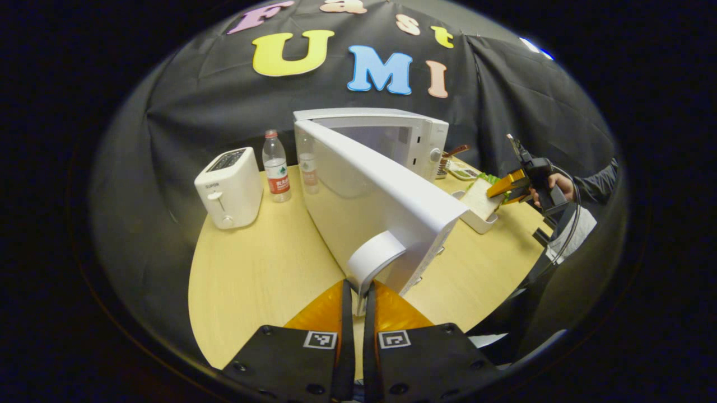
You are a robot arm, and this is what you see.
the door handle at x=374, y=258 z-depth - 114 millimeters
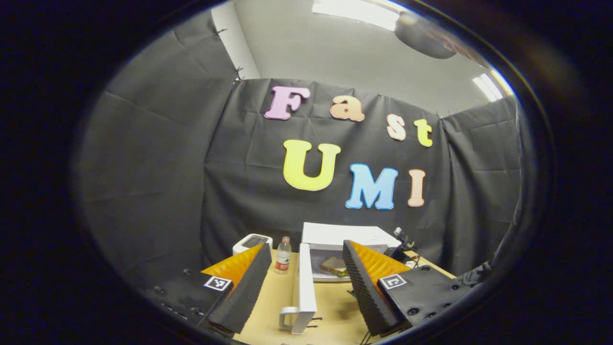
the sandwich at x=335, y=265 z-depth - 597 millimeters
